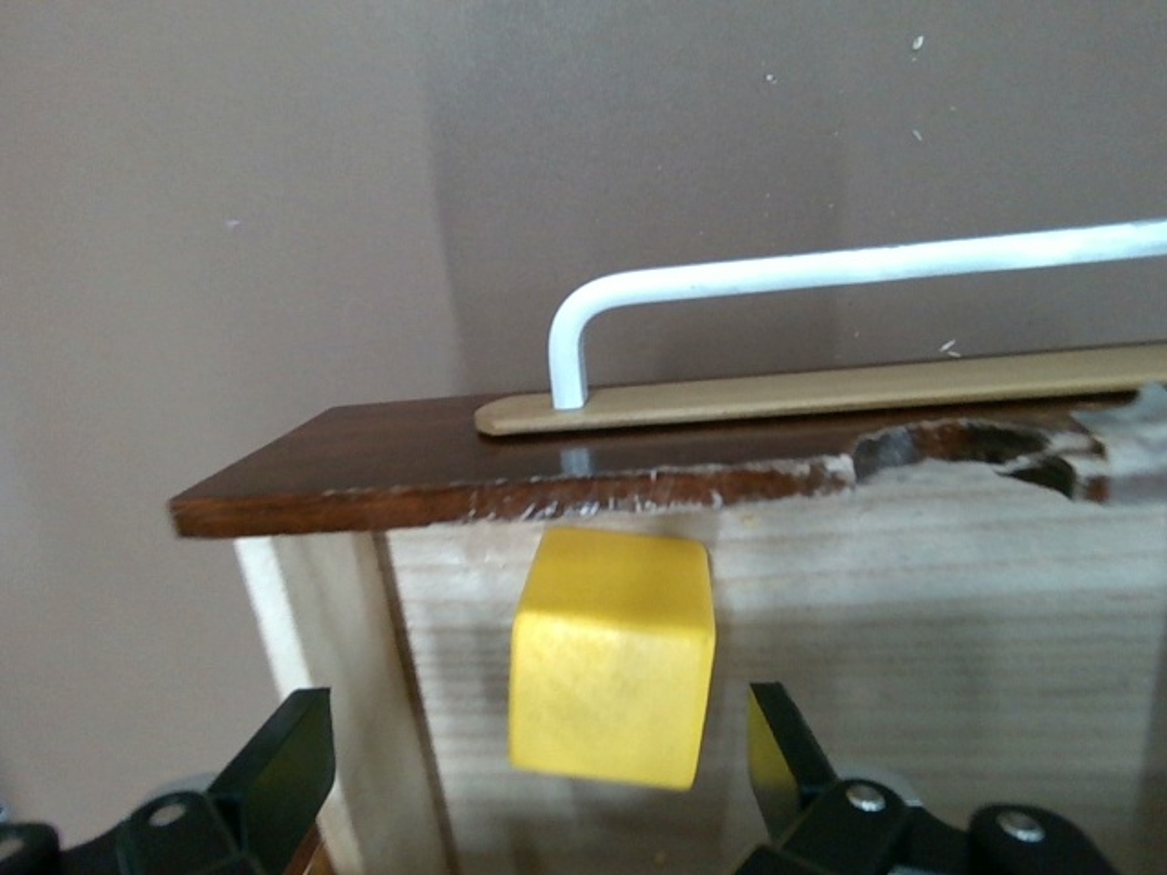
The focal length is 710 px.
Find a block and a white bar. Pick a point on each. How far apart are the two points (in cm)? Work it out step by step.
Block: pixel (613, 633), depth ≈ 16.2 cm
White bar: pixel (1136, 237), depth ≈ 13.8 cm
Gap in the image plane ≈ 13.3 cm
Depth gap = 16.2 - 13.8 = 2.4 cm
Straight-line distance = √(gap in the image plane² + depth gap²) = √(13.3² + 2.4²) = 13.5 cm
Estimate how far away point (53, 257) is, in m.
0.327
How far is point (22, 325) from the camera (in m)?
0.342
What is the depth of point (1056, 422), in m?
0.135
